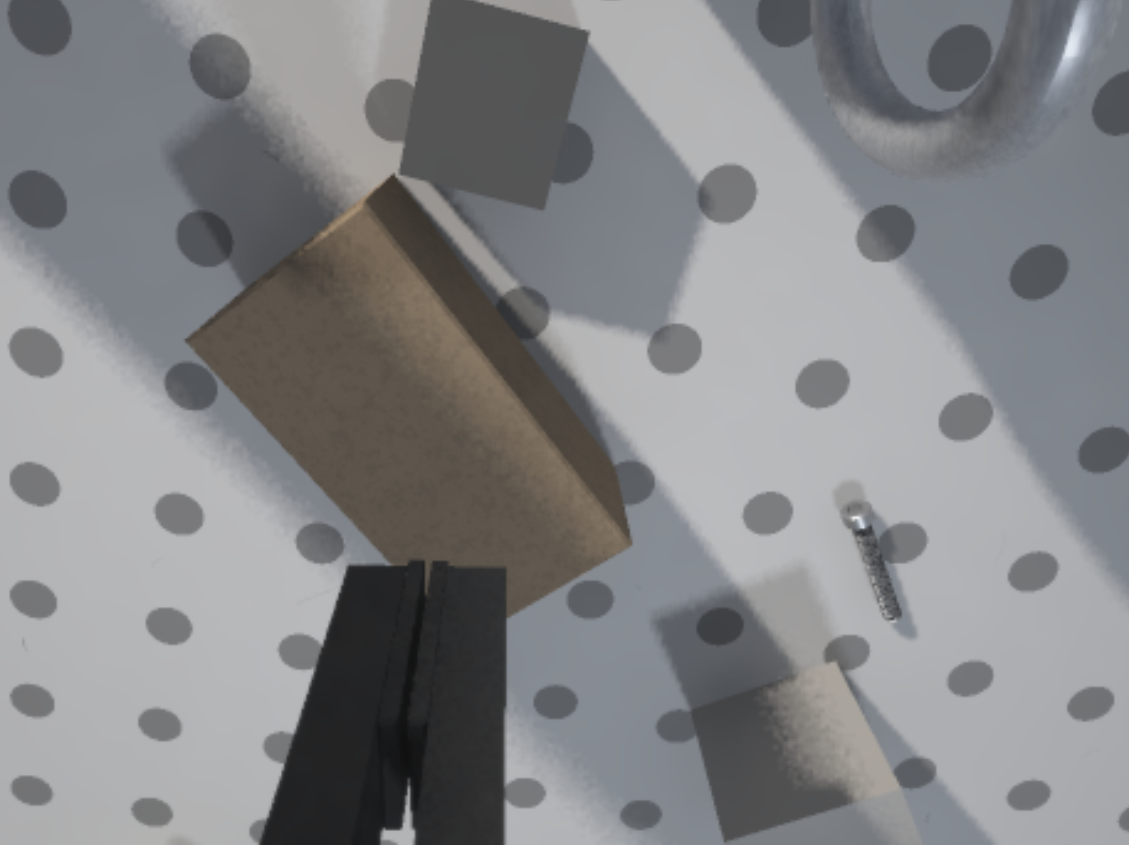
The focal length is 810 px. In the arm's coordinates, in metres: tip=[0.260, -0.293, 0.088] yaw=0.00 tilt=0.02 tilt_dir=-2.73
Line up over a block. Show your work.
Block: pixel (490, 100)
Going straight down, the gripper lands at: (455, 452)
Offset right in the image ≈ 0.006 m
Offset up in the image ≈ 0.066 m
Image right, in the arm's axes = (cos(yaw), sin(yaw)) = (cos(0.00), sin(0.00)) = (1.000, 0.000)
Image up, in the arm's axes = (-sin(yaw), cos(yaw)) = (0.000, 1.000)
Move = offset right × image right + offset up × image up = 0.006 × (1.000, 0.000) + 0.066 × (0.000, 1.000) = (0.006, 0.066) m
New position = tip + move = (0.260, -0.293) + (0.006, 0.066) = (0.266, -0.227) m
Length of the move = √(0.006² + 0.066²) = 0.066 m
Lined up before moving (within 0.02 m)? 0.066 ≥ 0.02, so no
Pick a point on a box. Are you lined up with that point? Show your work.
Box: pixel (418, 403)
Going straight down, the gripper lands at: (455, 452)
Offset right in the image ≈ -0.007 m
Offset up in the image ≈ 0.010 m
Image right, in the arm's axes = (cos(yaw), sin(yaw)) = (cos(0.00), sin(0.00)) = (1.000, 0.000)
Image up, in the arm's axes = (-sin(yaw), cos(yaw)) = (0.000, 1.000)
Move = offset right × image right + offset up × image up = -0.007 × (1.000, 0.000) + 0.010 × (0.000, 1.000) = (-0.007, 0.010) m
New position = tip + move = (0.260, -0.293) + (-0.007, 0.010) = (0.253, -0.283) m
Length of the move = √((-0.007)² + 0.010²) = 0.012 m
Lined up (within 0.02 m)? 0.012 < 0.02, so yes
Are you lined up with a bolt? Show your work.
Bolt: pixel (870, 557)
Going straight down, the gripper lands at: (455, 452)
Offset right in the image ≈ 0.105 m
Offset up in the image ≈ -0.043 m
Image right, in the arm's axes = (cos(yaw), sin(yaw)) = (cos(0.00), sin(0.00)) = (1.000, 0.000)
Image up, in the arm's axes = (-sin(yaw), cos(yaw)) = (0.000, 1.000)
Move = offset right × image right + offset up × image up = 0.105 × (1.000, 0.000) + (-0.043) × (0.000, 1.000) = (0.105, -0.043) m
New position = tip + move = (0.260, -0.293) + (0.105, -0.043) = (0.365, -0.336) m
Length of the move = √(0.105² + (-0.043)²) = 0.113 m
Lined up (within 0.02 m)? 0.113 ≥ 0.02, so no
